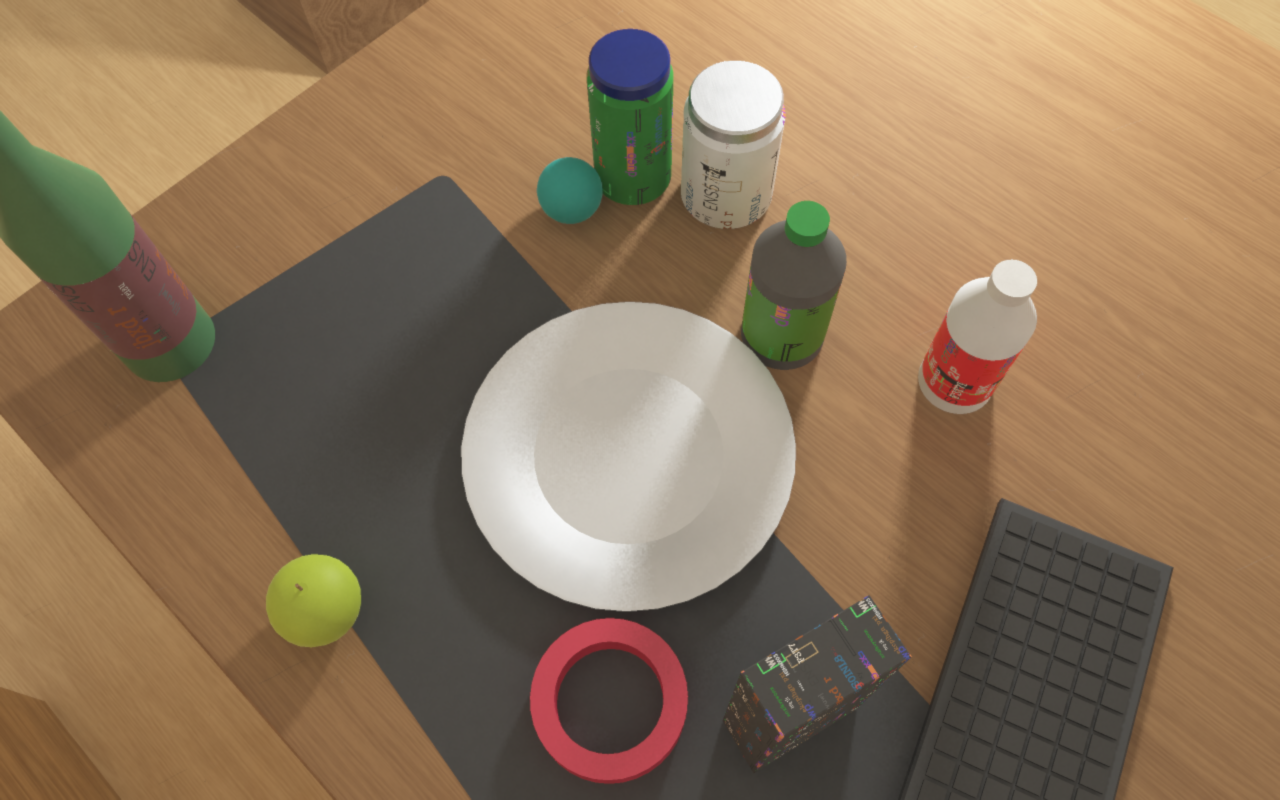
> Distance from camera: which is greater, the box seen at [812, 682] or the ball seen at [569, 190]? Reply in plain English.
I'd go with the ball.
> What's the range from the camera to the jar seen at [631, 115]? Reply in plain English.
Roughly 81.5 centimetres.
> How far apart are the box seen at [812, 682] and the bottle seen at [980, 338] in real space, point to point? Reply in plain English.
roughly 29.6 centimetres
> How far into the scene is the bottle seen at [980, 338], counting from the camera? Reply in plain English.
That's 73.8 centimetres.
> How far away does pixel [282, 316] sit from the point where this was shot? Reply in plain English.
About 88.3 centimetres.
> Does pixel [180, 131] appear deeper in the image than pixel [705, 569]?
yes
